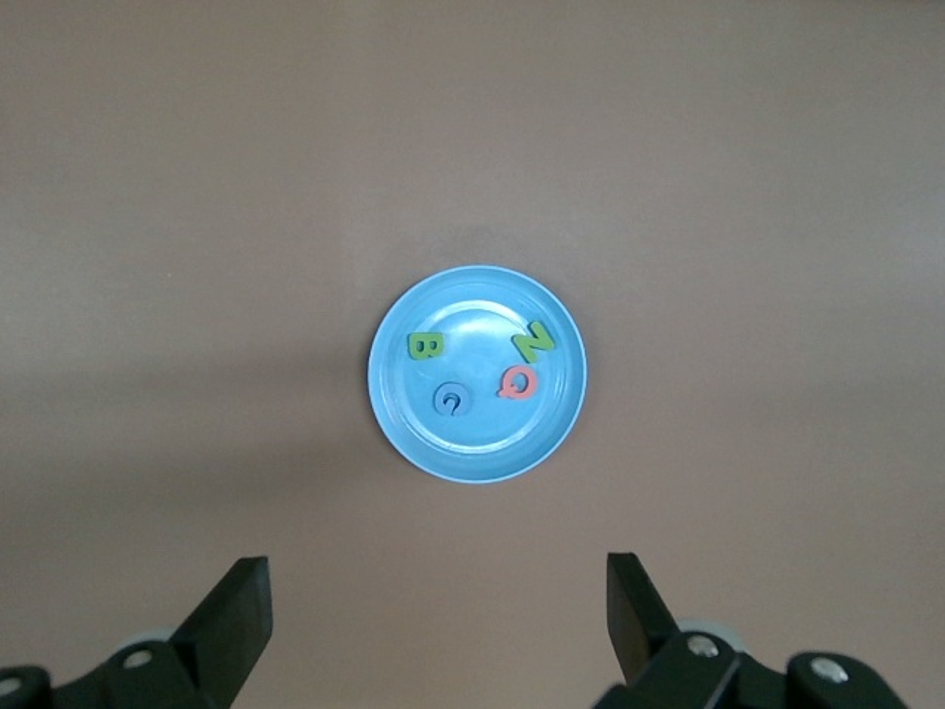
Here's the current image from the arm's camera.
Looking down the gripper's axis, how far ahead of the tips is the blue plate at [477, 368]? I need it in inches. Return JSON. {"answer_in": 14.7}
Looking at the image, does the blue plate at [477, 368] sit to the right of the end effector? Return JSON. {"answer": true}
